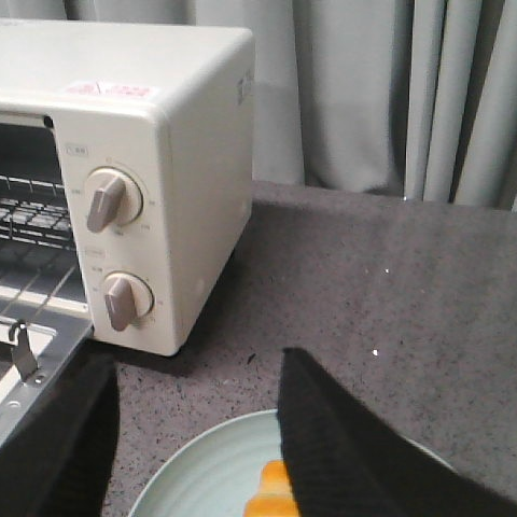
**Question:** Compute the distance along the gripper's forward axis from the finger tips to the bread near (275, 501). Reply in plain English.
**Answer:** Counting only the direction the gripper points, the bread near (275, 501) is ahead of the jaw tips by 10.8 cm.

**Question:** Lining up with the pale green plate near (210, 478) — what's the left/right and up/down move for the gripper? Reply in plain English.
**Answer:** The in-plane displacement between the gripper axis and the pale green plate near (210, 478) amounts to 0.6 cm right and 16.5 cm down.

**Question:** By how much should the gripper move forward to bring its tips level with the pale green plate near (210, 478)? Reply in plain English.
**Answer:** The approach-axis offset between the TCP and the pale green plate near (210, 478) is 14.4 cm.

**Question:** In end-effector terms, how much left/right and up/down until the tool tip points at the bread near (275, 501)? Reply in plain English.
**Answer:** The lateral and vertical move bringing the gripper in line with the bread near (275, 501) is 3.7 cm right and 14.5 cm down.

